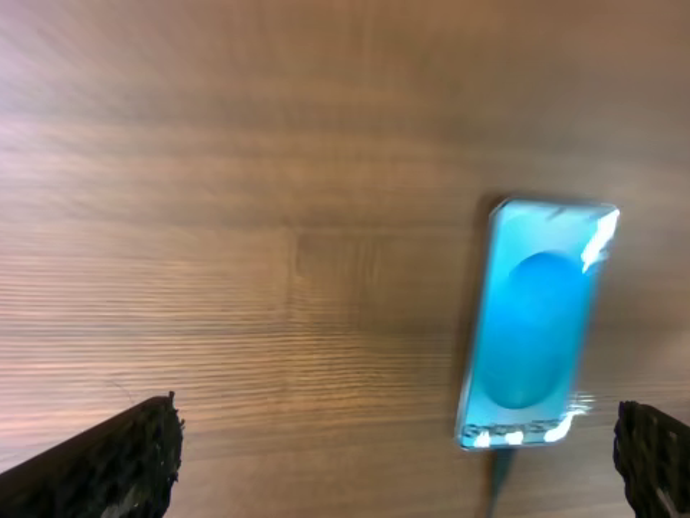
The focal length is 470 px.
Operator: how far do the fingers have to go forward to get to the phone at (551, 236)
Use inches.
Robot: Only counting the approach direction, the phone at (551, 236) is forward of the fingertip plane by 6.3 inches.
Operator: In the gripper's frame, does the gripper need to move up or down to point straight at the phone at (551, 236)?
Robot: In the gripper's own frame, pointing straight at the phone at (551, 236) requires the gripper to move down.
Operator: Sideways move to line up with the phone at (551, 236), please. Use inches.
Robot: The horizontal offset in the image from the tool tip to the phone at (551, 236) is 3.1 inches right.
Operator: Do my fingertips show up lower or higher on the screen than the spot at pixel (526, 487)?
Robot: In the photo, the fingertips appear higher than the spot at pixel (526, 487).
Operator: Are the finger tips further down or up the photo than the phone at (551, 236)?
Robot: The finger tips are further down in the photo.
